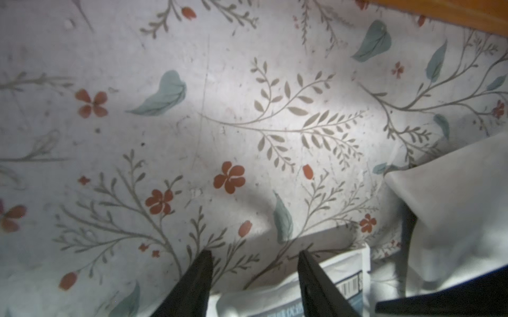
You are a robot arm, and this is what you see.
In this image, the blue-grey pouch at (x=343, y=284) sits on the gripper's right.
